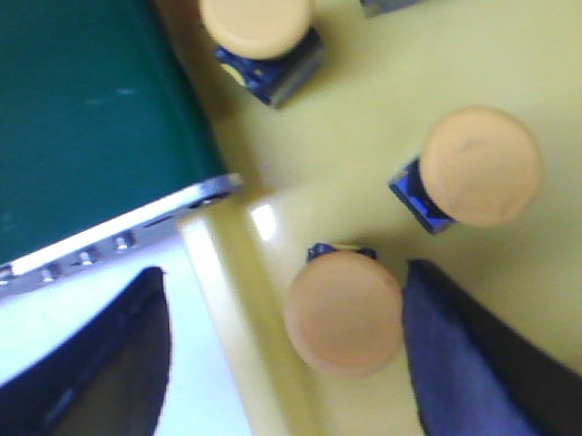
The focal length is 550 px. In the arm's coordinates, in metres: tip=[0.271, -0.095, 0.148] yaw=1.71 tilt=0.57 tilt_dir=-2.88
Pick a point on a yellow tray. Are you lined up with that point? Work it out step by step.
Yellow tray: pixel (531, 31)
Going straight down, the gripper lands at: (311, 294)
Offset right in the image ≈ 0.102 m
Offset up in the image ≈ 0.114 m
Image right, in the arm's axes = (cos(yaw), sin(yaw)) = (cos(1.71), sin(1.71)) = (-0.139, 0.990)
Image up, in the arm's axes = (-sin(yaw), cos(yaw)) = (-0.990, -0.139)
Move = offset right × image right + offset up × image up = 0.102 × (-0.139, 0.990) + 0.114 × (-0.990, -0.139) = (-0.127, 0.085) m
New position = tip + move = (0.271, -0.095) + (-0.127, 0.085) = (0.144, -0.010) m
Distance to move = √((-0.127)² + 0.085²) = 0.153 m
Lined up (within 0.02 m)? 0.153 ≥ 0.02, so no
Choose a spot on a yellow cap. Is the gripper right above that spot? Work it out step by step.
Yellow cap: pixel (343, 308)
Going straight down, the gripper lands at: (311, 294)
Offset right in the image ≈ 0.009 m
Offset up in the image ≈ -0.004 m
Image right, in the arm's axes = (cos(yaw), sin(yaw)) = (cos(1.71), sin(1.71)) = (-0.139, 0.990)
Image up, in the arm's axes = (-sin(yaw), cos(yaw)) = (-0.990, -0.139)
Move = offset right × image right + offset up × image up = 0.009 × (-0.139, 0.990) + (-0.004) × (-0.990, -0.139) = (0.003, 0.009) m
New position = tip + move = (0.271, -0.095) + (0.003, 0.009) = (0.274, -0.086) m
Distance to move = √(0.003² + 0.009²) = 0.009 m
Lined up (within 0.02 m)? 0.009 < 0.02, so yes
